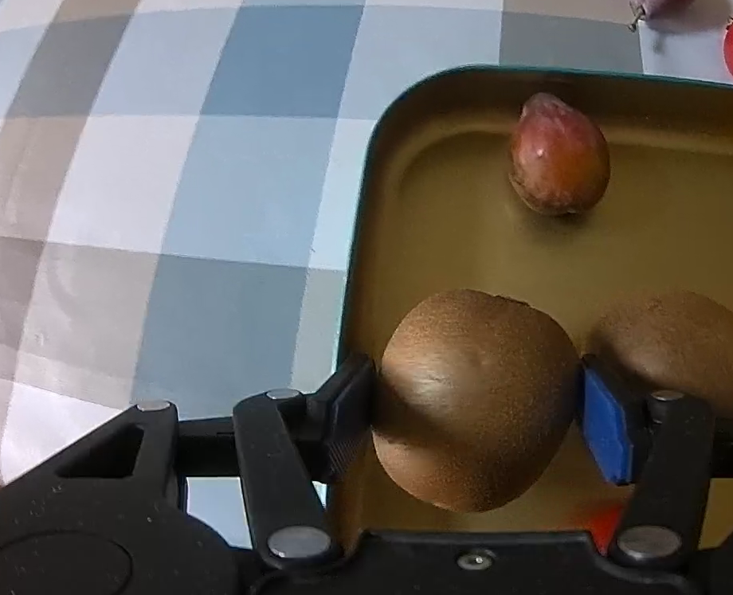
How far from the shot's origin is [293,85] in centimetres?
24.5

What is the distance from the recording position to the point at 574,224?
20.7cm

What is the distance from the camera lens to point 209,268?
0.23m

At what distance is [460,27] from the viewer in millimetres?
242

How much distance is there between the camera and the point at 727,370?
5.76 inches

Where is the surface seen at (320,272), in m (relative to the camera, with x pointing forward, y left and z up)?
(0.220, 0.017, 0.009)

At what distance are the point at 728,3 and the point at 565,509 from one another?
24.9 centimetres

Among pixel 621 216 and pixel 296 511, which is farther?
pixel 621 216

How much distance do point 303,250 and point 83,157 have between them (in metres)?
0.12

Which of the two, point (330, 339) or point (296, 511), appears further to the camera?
point (330, 339)

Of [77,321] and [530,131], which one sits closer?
[530,131]

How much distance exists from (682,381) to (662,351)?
0.034ft

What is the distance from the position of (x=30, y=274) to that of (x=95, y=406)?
71 millimetres

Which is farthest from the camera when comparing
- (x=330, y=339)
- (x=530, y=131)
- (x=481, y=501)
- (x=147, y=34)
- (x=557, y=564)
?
(x=147, y=34)

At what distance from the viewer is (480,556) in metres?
0.06

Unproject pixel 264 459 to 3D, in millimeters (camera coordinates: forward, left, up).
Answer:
(86, 16, -24)

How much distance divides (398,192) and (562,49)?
0.330 feet

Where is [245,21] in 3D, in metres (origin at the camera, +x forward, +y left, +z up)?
(0.261, 0.062, 0.129)

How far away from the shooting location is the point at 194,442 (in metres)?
0.10

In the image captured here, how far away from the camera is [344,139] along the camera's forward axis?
23.4 centimetres

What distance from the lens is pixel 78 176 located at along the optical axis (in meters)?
0.25

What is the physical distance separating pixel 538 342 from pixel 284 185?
13.5 cm

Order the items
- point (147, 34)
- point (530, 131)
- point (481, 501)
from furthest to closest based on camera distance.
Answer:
1. point (147, 34)
2. point (530, 131)
3. point (481, 501)
